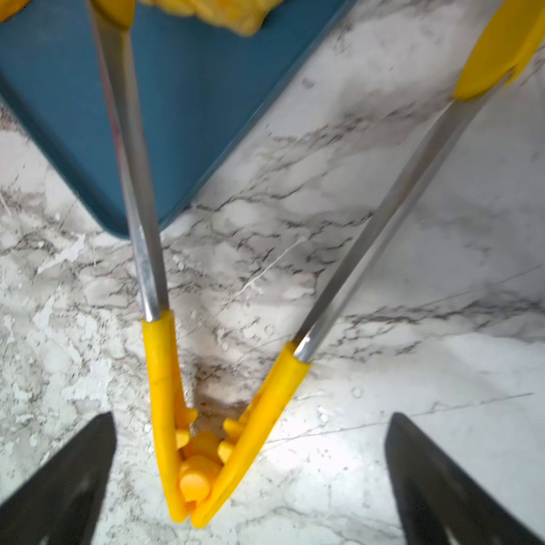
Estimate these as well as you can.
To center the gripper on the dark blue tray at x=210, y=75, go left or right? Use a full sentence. To line up with the dark blue tray at x=210, y=75, the gripper must shift left.
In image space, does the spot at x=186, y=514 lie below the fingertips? Yes.
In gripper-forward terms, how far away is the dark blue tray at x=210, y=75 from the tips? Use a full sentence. Looking down the gripper's axis, the fingertips are behind the dark blue tray at x=210, y=75 by 14.2 cm.
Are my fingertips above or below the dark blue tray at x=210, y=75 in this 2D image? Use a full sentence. In the 2D image, the fingertips are below the dark blue tray at x=210, y=75.
